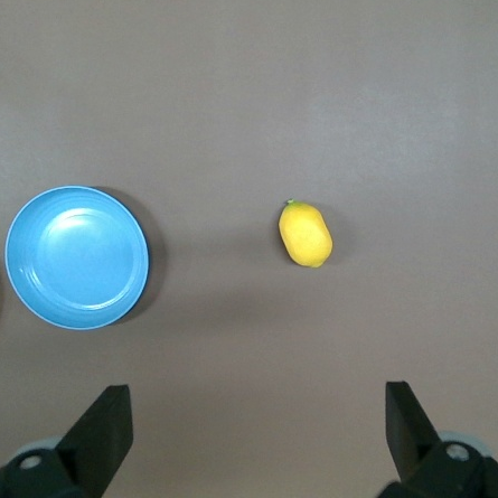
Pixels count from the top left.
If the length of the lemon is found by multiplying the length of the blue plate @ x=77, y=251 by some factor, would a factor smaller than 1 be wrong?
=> No
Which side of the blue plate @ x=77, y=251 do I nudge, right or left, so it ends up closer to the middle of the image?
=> Left
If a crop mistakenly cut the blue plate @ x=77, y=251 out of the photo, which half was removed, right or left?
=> Left
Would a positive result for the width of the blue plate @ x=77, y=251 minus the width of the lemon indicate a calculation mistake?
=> No
